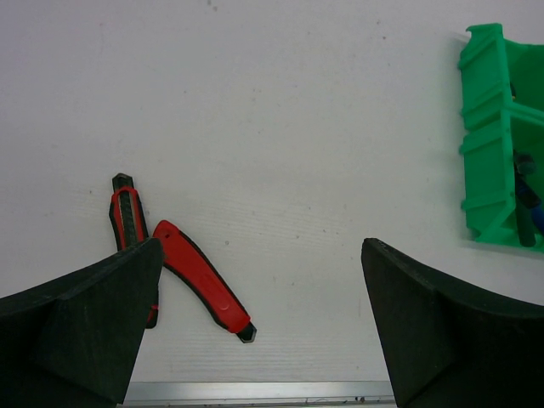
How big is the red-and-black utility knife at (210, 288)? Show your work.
True size ≈ 15.6 cm
Endpoints: (156, 228), (254, 337)
Apparent size = √((254 − 156)² + (337 − 228)²) = 147 px
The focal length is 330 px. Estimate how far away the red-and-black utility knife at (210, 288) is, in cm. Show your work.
Depth = focal length × true size / apparent size = 330 × 15.6 / 147 = 35.0 cm
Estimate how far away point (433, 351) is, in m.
0.08
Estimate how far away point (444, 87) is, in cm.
52.2
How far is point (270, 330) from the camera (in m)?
0.37
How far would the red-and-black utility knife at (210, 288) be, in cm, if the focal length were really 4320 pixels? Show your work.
Depth = focal length × true size / apparent size = 4320 × 15.6 / 147 = 458.4 cm
